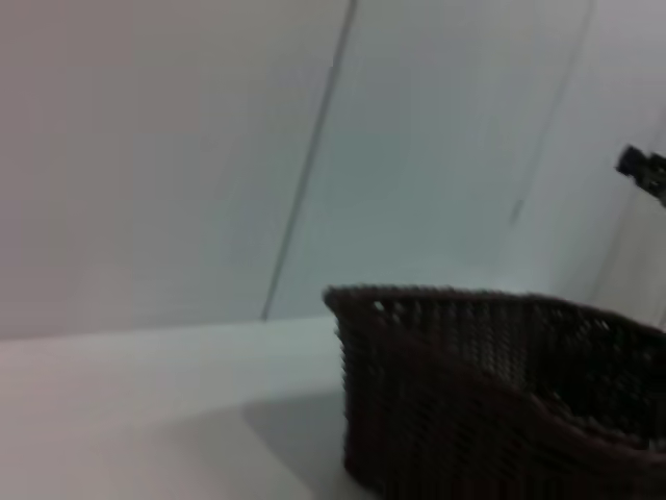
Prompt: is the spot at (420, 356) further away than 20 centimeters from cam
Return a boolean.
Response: True

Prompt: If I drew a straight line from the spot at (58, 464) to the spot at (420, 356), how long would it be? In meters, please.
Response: Approximately 0.231 meters.

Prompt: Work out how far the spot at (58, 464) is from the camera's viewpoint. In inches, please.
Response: It's 15.4 inches away.

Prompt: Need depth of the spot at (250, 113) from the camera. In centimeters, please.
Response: 55.7 centimeters or so.

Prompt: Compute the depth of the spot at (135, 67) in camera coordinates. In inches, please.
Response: The spot at (135, 67) sits about 18.9 inches away.

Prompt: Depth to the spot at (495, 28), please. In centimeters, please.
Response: Roughly 70.6 centimeters.

